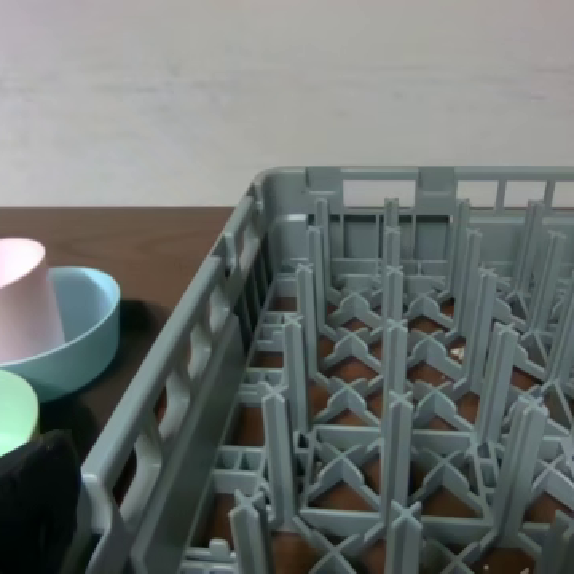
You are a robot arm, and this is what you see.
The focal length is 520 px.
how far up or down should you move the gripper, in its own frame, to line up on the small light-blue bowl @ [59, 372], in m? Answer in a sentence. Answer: The TCP, moving up or down in gripper coordinates to center on the small light-blue bowl @ [59, 372], needs to go 0.119 m down.
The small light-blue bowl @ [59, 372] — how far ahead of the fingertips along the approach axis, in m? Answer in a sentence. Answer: The along-axis distance from the fingertips to the small light-blue bowl works out to 0.207 m.
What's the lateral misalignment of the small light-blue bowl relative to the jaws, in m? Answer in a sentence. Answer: Centering the tool tip on the small light-blue bowl calls for a sideways translation of 0.171 m left.
